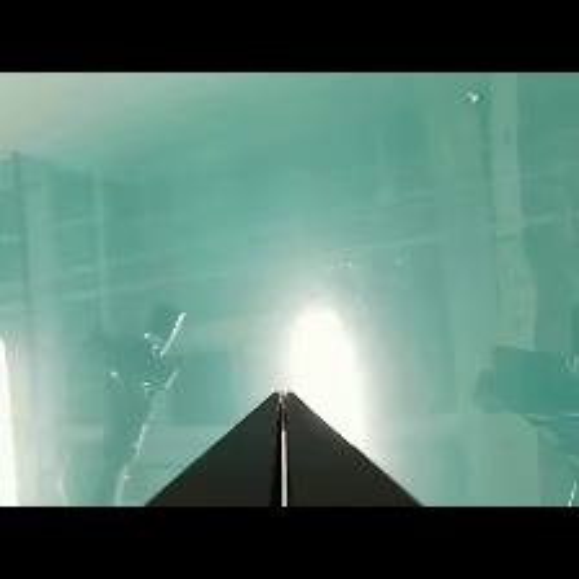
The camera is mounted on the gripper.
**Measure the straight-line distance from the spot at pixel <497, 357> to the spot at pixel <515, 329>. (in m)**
0.018 m.

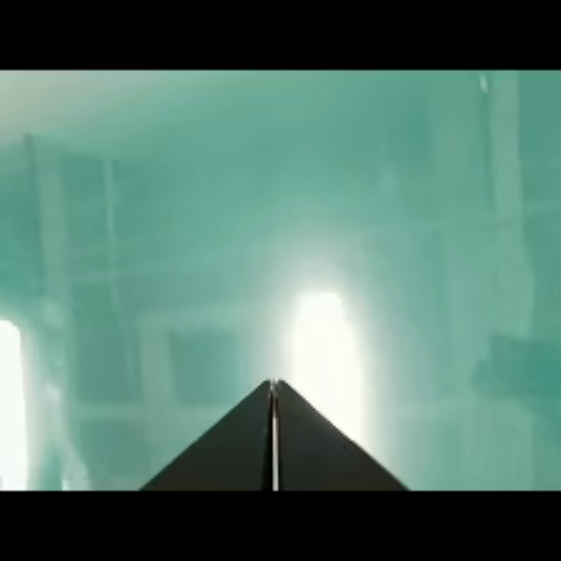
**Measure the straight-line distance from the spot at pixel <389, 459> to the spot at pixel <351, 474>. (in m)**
0.265 m.

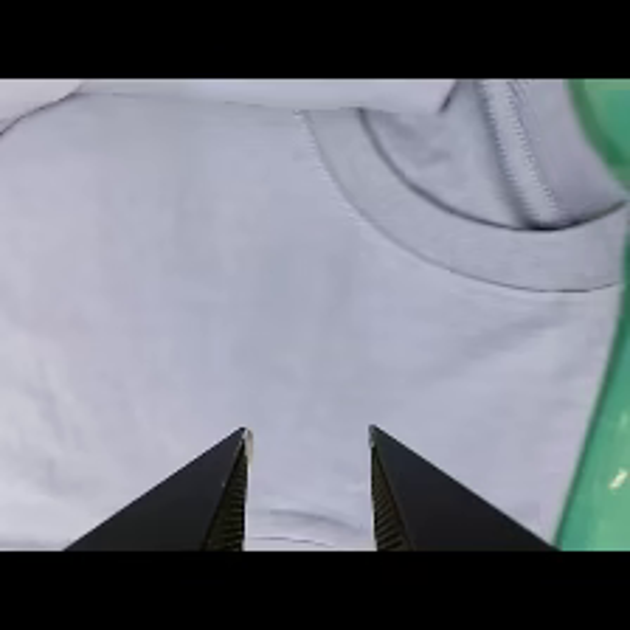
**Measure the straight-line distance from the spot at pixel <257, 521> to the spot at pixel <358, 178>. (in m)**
0.196 m.

